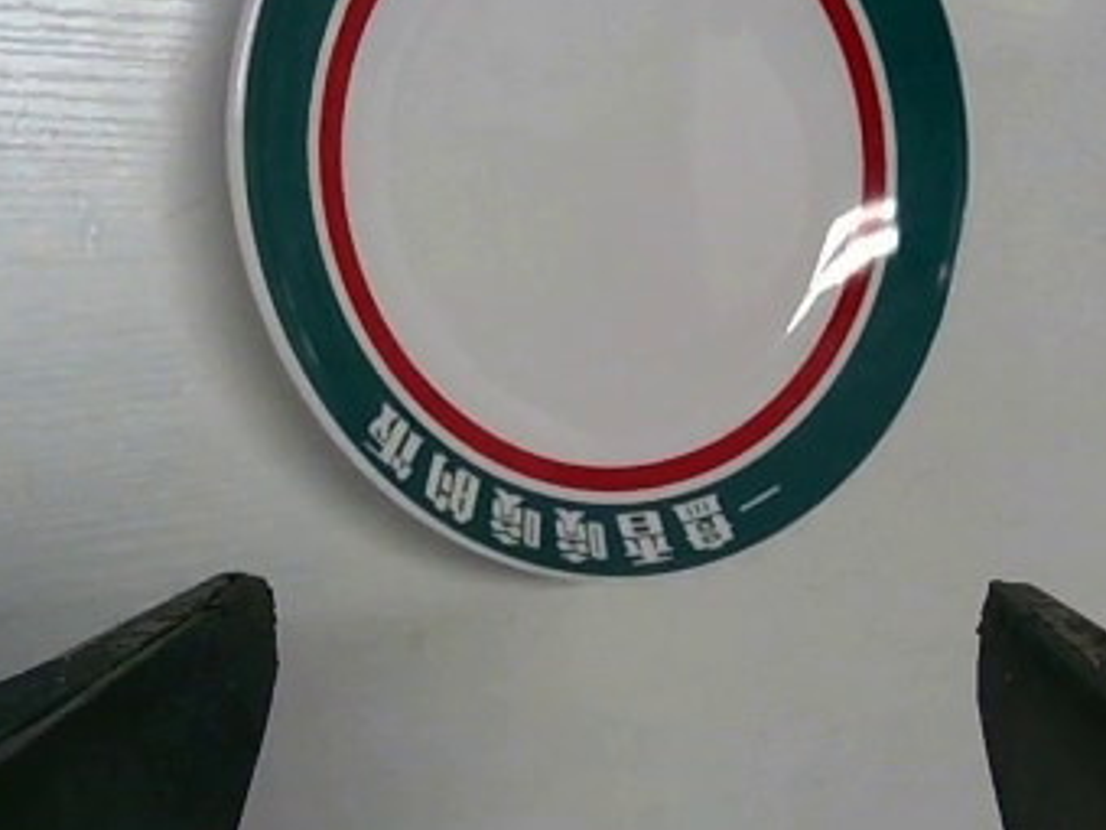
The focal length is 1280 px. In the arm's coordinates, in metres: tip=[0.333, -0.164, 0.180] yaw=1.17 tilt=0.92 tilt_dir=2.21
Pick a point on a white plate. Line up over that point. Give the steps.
White plate: at (600, 125)
Where the gripper would land: (242, 458)
Gap right in the picture ≈ 0.084 m
Gap up in the picture ≈ 0.077 m
Picture right, in the arm's axes = (cos(yaw), sin(yaw)) = (cos(1.17), sin(1.17)) = (0.390, 0.921)
Picture up, in the arm's axes = (-sin(yaw), cos(yaw)) = (-0.921, 0.390)
Move = gap right × picture right + gap up × picture up = 0.084 × (0.390, 0.921) + 0.077 × (-0.921, 0.390) = (-0.038, 0.107) m
Target = tip + move = (0.333, -0.164) + (-0.038, 0.107) = (0.295, -0.057) m
Distance to move = √((-0.038)² + 0.107²) = 0.114 m
Lined up to begin with (within 0.02 m)? 0.114 ≥ 0.02, so no
